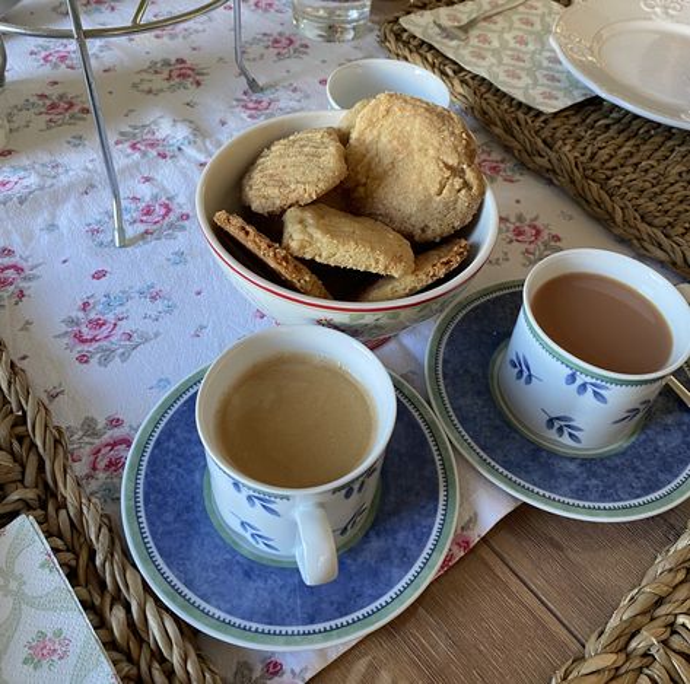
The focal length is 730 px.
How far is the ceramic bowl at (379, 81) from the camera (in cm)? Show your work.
Edges: (325, 86), (445, 85)
Physical span ≈ 11.4 cm
Span in the image = √((445 − 325)² + (86 − 85)²) = 120 px
Depth = focal length × physical span ÷ span in the image = 730 × 11.4 ÷ 120 = 69.3 cm
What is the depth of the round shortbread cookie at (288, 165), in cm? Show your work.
Edges: (242, 194), (345, 150)
Physical span ≈ 7.9 cm
Span in the image = √((345 − 242)² + (194 − 150)²) = 112 px
Depth = focal length × physical span ÷ span in the image = 730 × 7.9 ÷ 112 = 51.5 cm
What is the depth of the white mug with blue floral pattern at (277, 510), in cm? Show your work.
Edges: (307, 324), (307, 586)
Physical span ≈ 15.1 cm
Span in the image = 586 − 324 = 262 px
Depth = focal length × physical span ÷ span in the image = 730 × 15.1 ÷ 262 = 42.1 cm
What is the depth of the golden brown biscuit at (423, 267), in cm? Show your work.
Edges: (360, 301), (468, 241)
Physical span ≈ 8.2 cm
Span in the image = √((468 − 360)² + (301 − 241)²) = 124 px
Depth = focal length × physical span ÷ span in the image = 730 × 8.2 ÷ 124 = 48.3 cm
